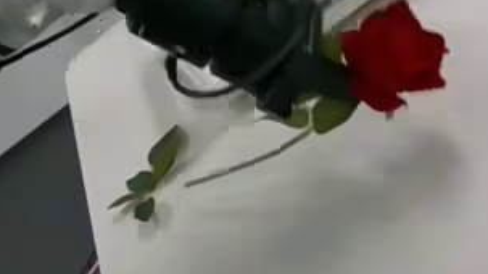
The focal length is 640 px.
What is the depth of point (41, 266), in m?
2.12
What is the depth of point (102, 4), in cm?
46.3
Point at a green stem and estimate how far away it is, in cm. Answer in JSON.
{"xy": [261, 160], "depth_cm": 68.1}
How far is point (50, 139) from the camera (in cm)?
266.1
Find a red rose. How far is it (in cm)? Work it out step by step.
Pixel: (392, 52)
Edge pixels: (372, 14), (411, 90)
Apparent size = √((411 - 372)² + (90 - 14)²) = 85 px
True size ≈ 6.8 cm
Depth = focal length · true size / apparent size = 640 · 6.8 / 85 = 51.2 cm
